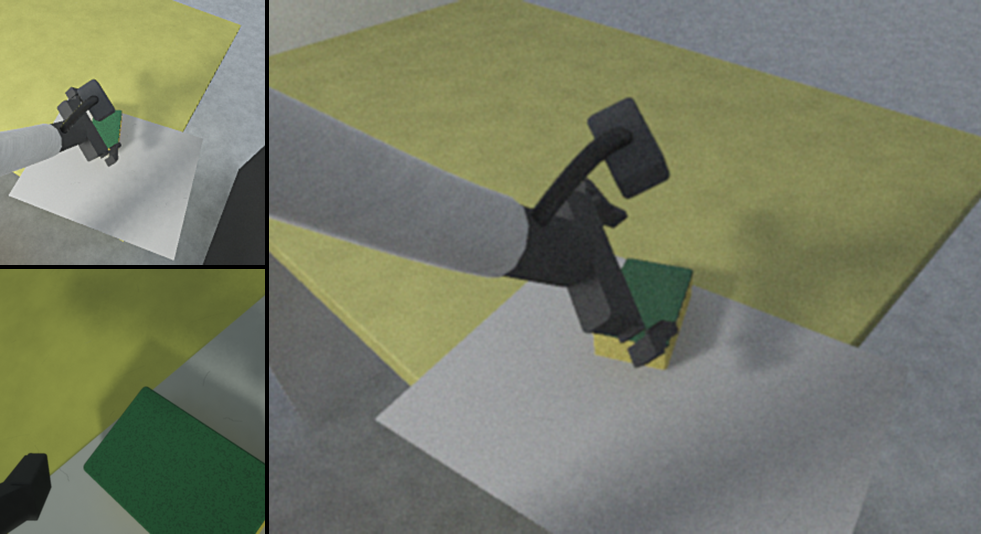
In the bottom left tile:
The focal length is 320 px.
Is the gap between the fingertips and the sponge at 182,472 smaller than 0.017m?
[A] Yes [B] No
[B] No
